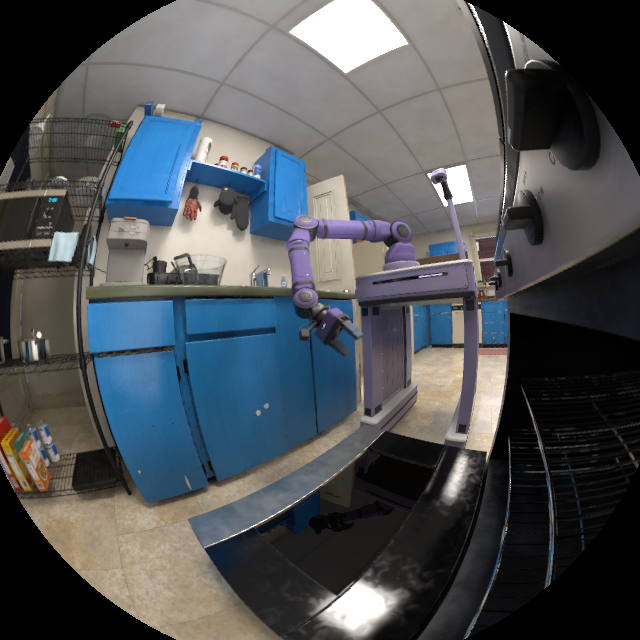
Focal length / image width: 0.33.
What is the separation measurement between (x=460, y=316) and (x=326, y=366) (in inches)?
132.12

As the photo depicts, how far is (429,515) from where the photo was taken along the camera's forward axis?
30.2 cm

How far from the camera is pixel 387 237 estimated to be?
0.935 metres

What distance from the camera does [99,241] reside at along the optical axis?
27.09 inches

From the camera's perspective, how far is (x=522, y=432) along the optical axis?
0.355 meters

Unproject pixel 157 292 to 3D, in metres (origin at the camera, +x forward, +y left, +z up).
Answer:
(0.582, 0.568, 0.096)

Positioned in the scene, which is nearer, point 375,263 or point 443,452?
point 443,452

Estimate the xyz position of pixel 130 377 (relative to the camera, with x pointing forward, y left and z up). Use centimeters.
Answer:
(50.0, 65.1, -19.8)

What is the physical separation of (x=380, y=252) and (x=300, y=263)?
1.913 m

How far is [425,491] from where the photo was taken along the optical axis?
0.389 meters

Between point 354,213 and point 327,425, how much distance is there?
2.506 metres

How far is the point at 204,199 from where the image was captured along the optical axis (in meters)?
1.196

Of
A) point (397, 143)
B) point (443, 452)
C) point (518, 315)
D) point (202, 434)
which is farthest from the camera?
point (397, 143)

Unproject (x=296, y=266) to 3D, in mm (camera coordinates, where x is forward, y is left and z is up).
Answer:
(702, 80, 182)

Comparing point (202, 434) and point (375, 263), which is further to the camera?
point (375, 263)

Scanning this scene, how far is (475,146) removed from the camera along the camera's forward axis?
4.330 ft

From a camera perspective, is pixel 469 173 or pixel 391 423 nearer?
pixel 391 423

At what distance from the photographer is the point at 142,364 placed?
540 mm

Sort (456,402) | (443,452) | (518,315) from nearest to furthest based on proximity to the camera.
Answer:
1. (518,315)
2. (443,452)
3. (456,402)

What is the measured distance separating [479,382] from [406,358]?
3.614 ft

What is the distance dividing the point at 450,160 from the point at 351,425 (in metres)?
3.020

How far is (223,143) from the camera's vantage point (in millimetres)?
1234

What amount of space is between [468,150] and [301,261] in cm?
257.8
